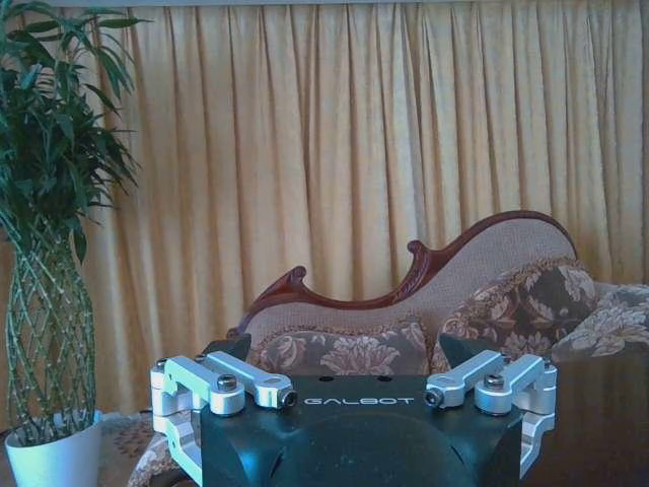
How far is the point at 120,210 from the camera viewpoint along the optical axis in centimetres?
224.4

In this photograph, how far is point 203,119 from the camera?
2265 millimetres

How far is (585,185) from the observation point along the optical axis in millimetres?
2533

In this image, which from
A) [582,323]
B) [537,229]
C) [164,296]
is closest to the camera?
[582,323]

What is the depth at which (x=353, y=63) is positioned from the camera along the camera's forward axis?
7.686 feet

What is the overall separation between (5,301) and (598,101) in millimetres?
3692

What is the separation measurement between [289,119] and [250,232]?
693 mm

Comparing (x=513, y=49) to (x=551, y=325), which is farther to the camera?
(x=513, y=49)

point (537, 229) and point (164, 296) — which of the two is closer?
point (537, 229)

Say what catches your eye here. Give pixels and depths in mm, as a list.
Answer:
- pot (52, 456): 1512 mm

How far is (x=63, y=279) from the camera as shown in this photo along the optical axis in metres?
1.593

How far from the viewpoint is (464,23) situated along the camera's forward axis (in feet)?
7.946

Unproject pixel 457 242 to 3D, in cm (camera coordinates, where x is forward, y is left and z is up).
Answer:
(191.2, -62.9, 2.3)

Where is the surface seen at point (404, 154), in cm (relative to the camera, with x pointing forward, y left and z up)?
(235.7, -45.8, 54.9)

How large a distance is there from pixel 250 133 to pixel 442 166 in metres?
1.161

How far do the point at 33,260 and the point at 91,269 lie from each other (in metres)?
0.724

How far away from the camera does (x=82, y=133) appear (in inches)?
61.88

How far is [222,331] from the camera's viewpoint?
2.327 m
